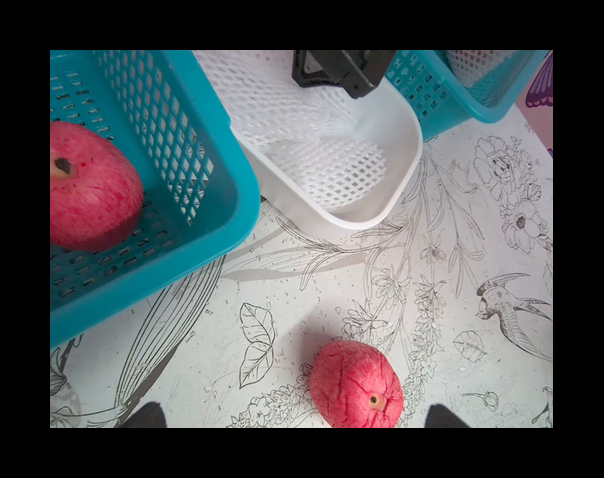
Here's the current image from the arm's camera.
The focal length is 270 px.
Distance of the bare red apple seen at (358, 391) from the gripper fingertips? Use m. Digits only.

0.111

